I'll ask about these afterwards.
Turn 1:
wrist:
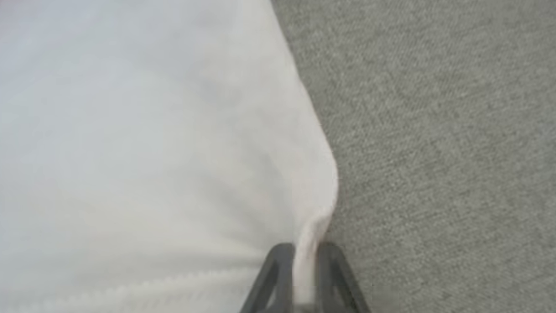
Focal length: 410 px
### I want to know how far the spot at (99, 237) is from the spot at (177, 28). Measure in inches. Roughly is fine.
2 inches

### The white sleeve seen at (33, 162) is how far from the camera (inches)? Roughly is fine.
4 inches

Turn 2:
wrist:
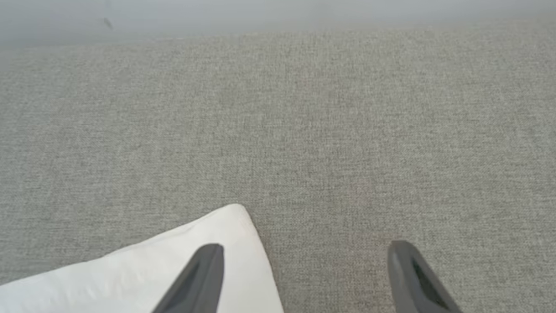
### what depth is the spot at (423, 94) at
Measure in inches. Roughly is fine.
8 inches

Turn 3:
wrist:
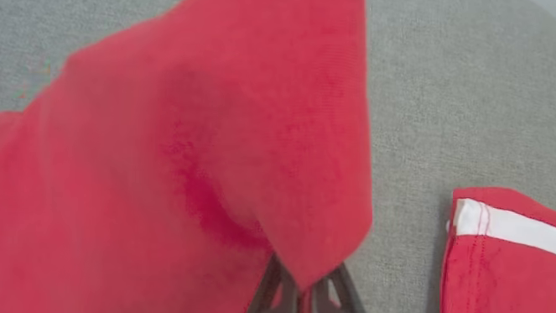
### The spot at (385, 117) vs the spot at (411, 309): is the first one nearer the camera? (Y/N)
N

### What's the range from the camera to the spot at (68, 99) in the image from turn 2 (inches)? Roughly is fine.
9 inches

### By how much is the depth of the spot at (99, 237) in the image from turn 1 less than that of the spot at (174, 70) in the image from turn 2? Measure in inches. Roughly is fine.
6 inches

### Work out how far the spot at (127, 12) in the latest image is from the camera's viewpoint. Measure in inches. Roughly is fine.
11 inches

